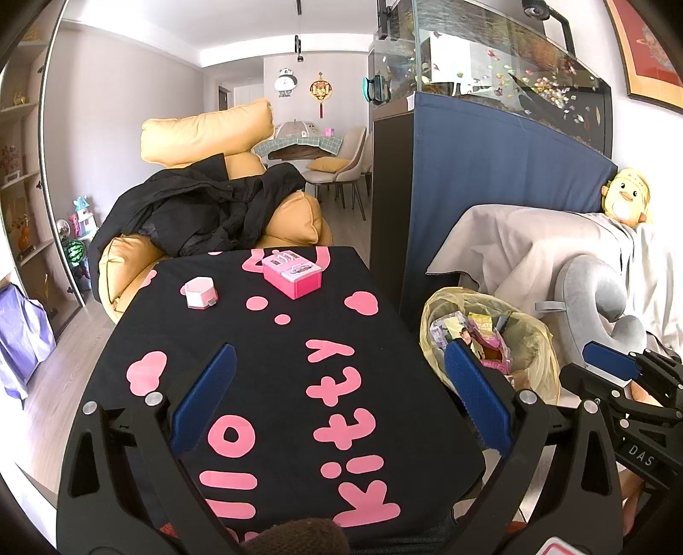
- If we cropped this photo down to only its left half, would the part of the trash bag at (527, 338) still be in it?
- No.
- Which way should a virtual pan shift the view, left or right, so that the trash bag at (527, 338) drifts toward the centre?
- Right.
